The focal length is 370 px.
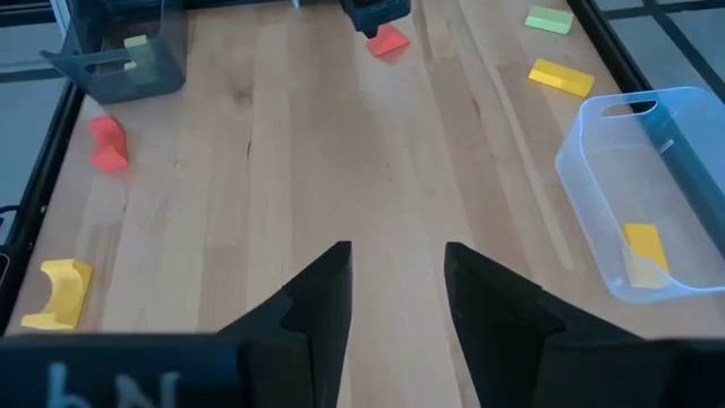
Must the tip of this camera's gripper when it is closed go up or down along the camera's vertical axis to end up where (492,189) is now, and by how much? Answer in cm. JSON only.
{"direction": "up", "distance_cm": 3.5}

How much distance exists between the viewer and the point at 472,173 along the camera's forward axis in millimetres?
422

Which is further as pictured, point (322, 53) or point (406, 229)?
point (322, 53)

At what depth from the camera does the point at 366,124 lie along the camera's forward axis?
458 mm

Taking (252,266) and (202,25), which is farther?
(202,25)

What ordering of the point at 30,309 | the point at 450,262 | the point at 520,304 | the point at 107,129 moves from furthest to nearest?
the point at 107,129 → the point at 30,309 → the point at 450,262 → the point at 520,304

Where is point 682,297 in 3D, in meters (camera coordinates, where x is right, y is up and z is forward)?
(0.309, -0.089, 0.351)

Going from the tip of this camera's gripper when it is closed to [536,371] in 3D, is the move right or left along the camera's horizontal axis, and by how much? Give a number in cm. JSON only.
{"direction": "right", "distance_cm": 1.9}

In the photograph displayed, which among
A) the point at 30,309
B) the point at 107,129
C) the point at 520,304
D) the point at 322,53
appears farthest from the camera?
the point at 322,53

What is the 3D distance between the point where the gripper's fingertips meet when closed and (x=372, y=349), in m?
0.255

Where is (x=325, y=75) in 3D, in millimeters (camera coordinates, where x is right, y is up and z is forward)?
(-47, 174, 500)

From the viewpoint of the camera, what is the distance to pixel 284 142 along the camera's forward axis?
0.449 meters

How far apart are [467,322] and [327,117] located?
1.333 feet

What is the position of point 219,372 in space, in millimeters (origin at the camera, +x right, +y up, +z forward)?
(-14, -16, 35)

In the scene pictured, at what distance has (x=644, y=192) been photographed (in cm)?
40.3

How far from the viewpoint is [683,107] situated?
38.4 centimetres

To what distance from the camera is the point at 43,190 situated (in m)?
0.421

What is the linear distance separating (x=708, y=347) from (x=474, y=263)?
0.056 m

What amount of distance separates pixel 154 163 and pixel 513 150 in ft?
1.402

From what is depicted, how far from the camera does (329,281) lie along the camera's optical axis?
80 millimetres

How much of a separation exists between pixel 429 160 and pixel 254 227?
21.2 cm

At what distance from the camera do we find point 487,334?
0.079 meters

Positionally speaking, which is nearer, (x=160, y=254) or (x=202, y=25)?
(x=160, y=254)

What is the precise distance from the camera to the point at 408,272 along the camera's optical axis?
1.213ft

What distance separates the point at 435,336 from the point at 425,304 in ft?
0.099

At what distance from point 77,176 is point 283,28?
33.6 centimetres

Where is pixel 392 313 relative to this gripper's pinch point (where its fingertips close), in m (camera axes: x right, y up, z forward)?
(0.020, -0.085, 0.242)
